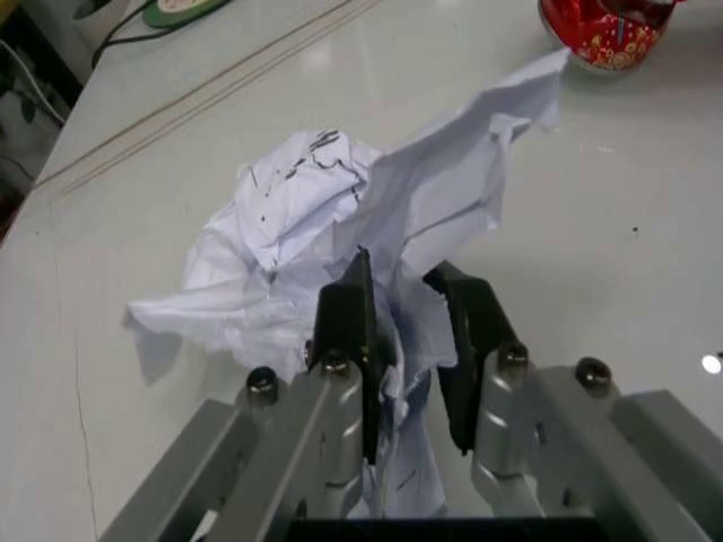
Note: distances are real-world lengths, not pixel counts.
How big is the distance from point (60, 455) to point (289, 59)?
0.236 m

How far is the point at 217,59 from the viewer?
0.324 meters

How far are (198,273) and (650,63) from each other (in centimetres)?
21.6

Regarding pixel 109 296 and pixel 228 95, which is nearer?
pixel 109 296

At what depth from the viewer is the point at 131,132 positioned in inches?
12.22

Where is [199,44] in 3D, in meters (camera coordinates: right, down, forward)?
(-0.156, -0.164, 0.354)

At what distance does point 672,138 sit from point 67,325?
12.62 inches

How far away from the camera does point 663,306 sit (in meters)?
0.122

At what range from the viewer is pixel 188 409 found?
0.527 ft

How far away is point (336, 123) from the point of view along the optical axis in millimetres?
225

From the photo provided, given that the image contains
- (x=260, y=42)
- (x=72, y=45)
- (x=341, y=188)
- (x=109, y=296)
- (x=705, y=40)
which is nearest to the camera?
(x=341, y=188)

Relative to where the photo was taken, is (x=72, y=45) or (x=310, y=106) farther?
(x=72, y=45)

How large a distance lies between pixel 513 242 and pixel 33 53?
4.900ft

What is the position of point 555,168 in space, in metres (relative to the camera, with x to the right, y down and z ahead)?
(0.087, -0.033, 0.161)

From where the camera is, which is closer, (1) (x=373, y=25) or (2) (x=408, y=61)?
(2) (x=408, y=61)

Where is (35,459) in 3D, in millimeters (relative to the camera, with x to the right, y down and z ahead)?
(-159, 70, 177)

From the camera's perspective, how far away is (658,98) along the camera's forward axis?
0.161 meters

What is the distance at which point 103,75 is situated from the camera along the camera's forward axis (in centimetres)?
39.9

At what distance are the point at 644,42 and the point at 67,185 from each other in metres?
0.397

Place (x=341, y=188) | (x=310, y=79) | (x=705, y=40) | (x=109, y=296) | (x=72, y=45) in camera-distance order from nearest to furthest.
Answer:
(x=341, y=188)
(x=705, y=40)
(x=109, y=296)
(x=310, y=79)
(x=72, y=45)

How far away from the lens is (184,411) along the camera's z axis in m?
0.161

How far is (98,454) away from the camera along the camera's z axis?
6.51 inches

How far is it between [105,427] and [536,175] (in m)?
0.219
